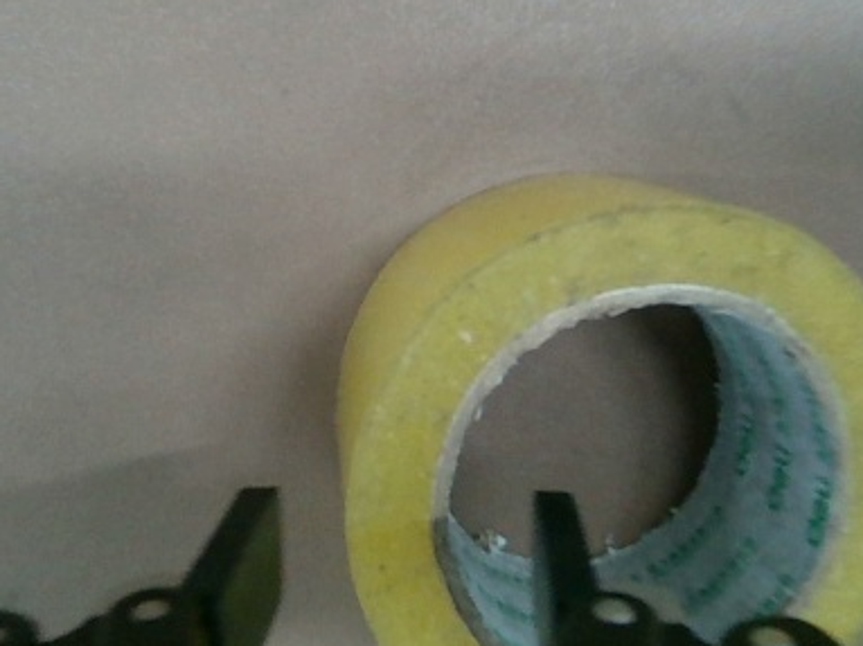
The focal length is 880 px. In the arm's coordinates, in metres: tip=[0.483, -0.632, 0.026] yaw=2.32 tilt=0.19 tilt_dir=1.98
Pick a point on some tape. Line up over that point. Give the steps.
Tape: at (798, 514)
Going straight down, the gripper lands at: (403, 571)
Error right in the picture ≈ 0.075 m
Error up in the picture ≈ 0.010 m
Picture right, in the arm's axes = (cos(yaw), sin(yaw)) = (cos(2.32), sin(2.32)) = (-0.681, 0.732)
Picture up, in the arm's axes = (-sin(yaw), cos(yaw)) = (-0.732, -0.681)
Move = error right * picture right + error up * picture up = 0.075 * (-0.681, 0.732) + 0.010 * (-0.732, -0.681) = (-0.058, 0.048) m
Goal = tip + move = (0.483, -0.632) + (-0.058, 0.048) = (0.425, -0.584) m
Length of the move = sqrt((-0.058)^2 + 0.048^2) = 0.075 m
Lined up to begin with (within 0.02 m)? 0.075 >= 0.02, so no
